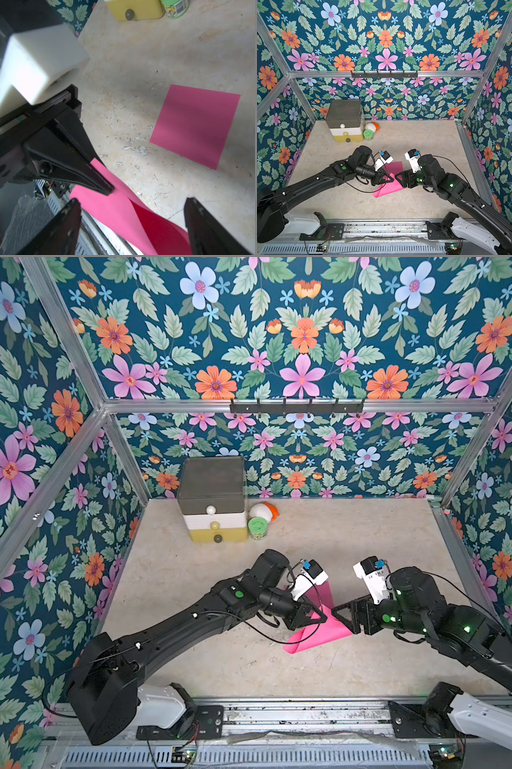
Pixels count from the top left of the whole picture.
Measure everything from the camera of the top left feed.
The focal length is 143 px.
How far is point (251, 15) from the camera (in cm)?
30.8
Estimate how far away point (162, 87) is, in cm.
36.7
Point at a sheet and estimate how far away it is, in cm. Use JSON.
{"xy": [117, 212], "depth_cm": 12.5}
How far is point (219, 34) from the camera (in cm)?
33.1
